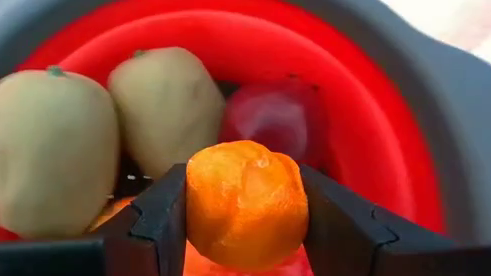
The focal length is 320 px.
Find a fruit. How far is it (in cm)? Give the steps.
Position in the image: (246, 200)
Edges: (247, 141), (247, 270)
Apparent size = 270 - 141 = 129 px
Real size ≈ 3.6 cm
Depth = focal length × real size / apparent size = 320 × 3.6 / 129 = 8.9 cm
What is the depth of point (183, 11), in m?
0.150
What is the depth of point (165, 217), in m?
0.069
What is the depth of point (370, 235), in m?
0.062
